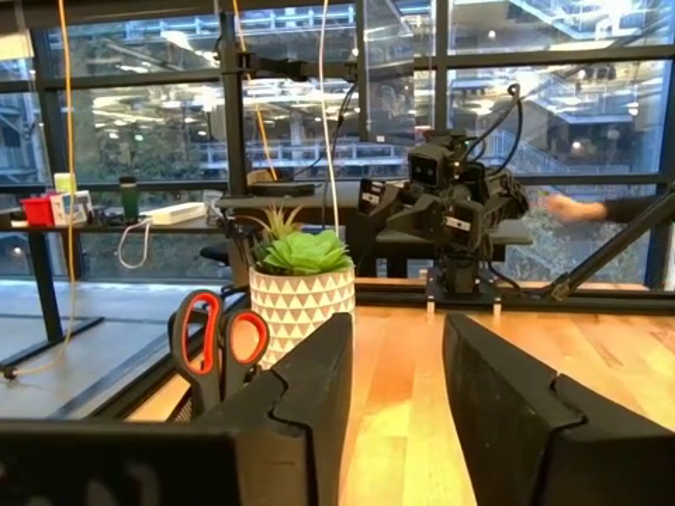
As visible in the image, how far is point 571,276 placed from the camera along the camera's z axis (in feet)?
2.318

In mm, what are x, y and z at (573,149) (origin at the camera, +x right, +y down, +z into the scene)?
(1546, -677, 2933)

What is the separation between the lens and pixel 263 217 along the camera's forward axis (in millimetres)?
1129

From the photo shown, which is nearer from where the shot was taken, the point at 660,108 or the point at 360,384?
the point at 360,384

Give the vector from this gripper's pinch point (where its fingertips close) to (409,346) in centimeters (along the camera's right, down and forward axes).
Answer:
(8.5, 10.6, 50.3)

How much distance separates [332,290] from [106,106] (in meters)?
3.498

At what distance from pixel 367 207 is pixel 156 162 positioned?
121.06 inches

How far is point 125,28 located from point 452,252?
133.32 inches

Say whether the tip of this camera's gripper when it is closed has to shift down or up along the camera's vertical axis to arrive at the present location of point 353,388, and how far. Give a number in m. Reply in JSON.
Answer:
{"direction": "down", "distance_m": 0.133}

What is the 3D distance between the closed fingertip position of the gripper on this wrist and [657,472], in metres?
0.071

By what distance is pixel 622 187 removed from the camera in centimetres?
290.8

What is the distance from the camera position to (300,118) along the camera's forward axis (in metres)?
3.181

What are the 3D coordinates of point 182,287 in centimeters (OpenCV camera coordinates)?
(-120.1, 26.8, 355.8)

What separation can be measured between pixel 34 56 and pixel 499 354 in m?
4.208

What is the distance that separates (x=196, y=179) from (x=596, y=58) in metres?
2.793

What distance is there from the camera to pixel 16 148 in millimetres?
3531

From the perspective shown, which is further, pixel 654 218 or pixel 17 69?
pixel 17 69

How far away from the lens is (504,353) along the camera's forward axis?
0.081 meters

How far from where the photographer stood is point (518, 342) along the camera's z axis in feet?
2.020

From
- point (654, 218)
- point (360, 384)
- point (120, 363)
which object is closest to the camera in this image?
point (360, 384)

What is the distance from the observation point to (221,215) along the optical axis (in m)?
1.234

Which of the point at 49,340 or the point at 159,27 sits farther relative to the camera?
the point at 159,27

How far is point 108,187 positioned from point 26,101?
0.969 meters

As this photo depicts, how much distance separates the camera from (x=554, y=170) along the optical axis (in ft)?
9.769

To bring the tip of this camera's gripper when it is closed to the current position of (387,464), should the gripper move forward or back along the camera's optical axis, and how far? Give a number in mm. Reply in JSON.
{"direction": "forward", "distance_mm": 275}

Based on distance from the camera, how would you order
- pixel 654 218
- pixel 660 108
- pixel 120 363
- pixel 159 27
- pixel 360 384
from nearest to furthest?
pixel 360 384
pixel 654 218
pixel 120 363
pixel 660 108
pixel 159 27

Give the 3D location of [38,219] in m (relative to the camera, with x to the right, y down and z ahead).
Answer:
(-1.438, -0.159, 2.218)
